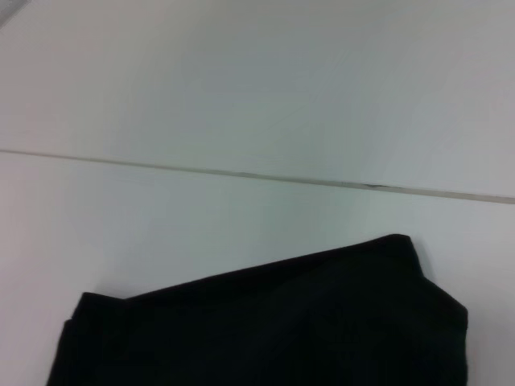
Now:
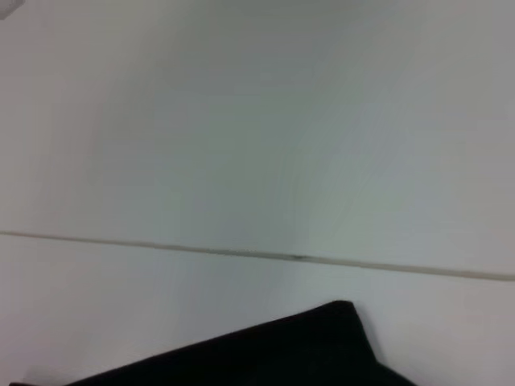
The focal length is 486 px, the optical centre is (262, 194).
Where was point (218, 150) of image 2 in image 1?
[289, 81]
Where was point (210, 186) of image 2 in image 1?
[281, 117]
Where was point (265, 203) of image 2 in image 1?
[337, 134]
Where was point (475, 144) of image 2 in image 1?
out of view
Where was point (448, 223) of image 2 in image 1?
out of view
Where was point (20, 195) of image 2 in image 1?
[99, 125]
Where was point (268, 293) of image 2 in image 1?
[339, 220]
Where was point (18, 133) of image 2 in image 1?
[95, 67]
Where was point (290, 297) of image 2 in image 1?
[362, 225]
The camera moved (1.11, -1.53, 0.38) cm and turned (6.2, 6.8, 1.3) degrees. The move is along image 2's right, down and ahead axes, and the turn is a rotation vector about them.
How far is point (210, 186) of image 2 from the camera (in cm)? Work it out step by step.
Same point in image 1: (281, 117)
Lens distortion: small
Corrected for the turn = (281, 117) rotated by (-6.2, -6.8, -1.3) degrees = (222, 170)
Parallax in y = 170 − 186 = -16 px
Pixels from centre = 170 − 194 = -24 px
Depth = (focal length × move down − pixels from centre × move ahead) ÷ parallax = (486 × (-1.53) − (-24) × 0.38) ÷ (-16) = (-743.58 − (-9.12)) ÷ (-16) = -734.46 ÷ (-16) = 45.9 cm
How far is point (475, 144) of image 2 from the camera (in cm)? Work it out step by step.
Same point in image 1: out of view, so can't triangulate
Estimated depth ≈ 41.4 cm
